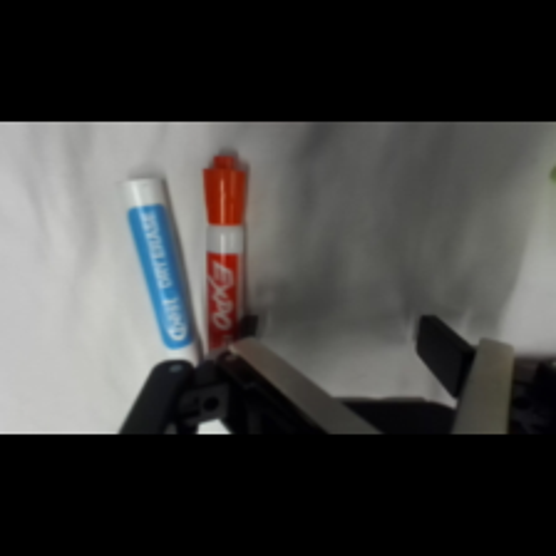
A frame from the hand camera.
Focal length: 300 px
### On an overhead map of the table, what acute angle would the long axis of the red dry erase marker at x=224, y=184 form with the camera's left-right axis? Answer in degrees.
88

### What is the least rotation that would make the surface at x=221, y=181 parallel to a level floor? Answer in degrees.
3

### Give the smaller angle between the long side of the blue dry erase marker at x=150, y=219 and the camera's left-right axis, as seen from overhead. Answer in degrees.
81

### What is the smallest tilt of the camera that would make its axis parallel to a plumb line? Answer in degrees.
15

